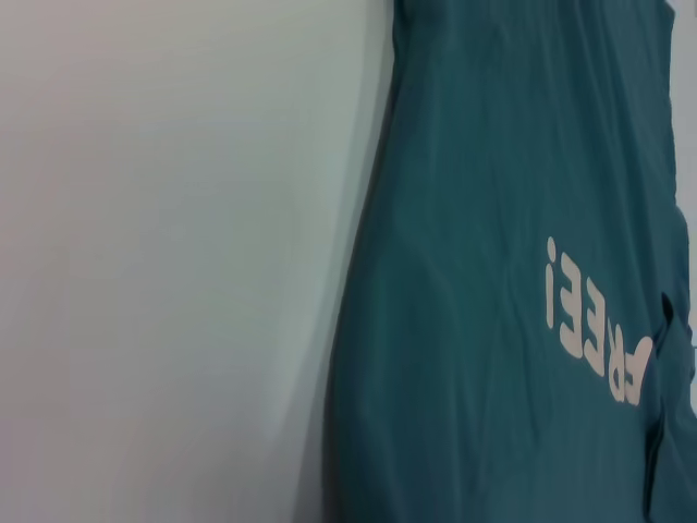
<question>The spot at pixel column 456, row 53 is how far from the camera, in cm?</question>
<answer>The spot at pixel column 456, row 53 sits about 27.8 cm away.</answer>
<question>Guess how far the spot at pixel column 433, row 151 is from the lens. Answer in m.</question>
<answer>The depth is 0.246 m.</answer>
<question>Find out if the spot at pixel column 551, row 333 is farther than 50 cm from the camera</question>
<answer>no</answer>
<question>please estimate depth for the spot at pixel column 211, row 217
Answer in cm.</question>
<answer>Approximately 16.0 cm.</answer>
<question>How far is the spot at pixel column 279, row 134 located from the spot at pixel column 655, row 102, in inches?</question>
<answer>~19.0 in</answer>
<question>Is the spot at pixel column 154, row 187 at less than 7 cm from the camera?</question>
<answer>no</answer>
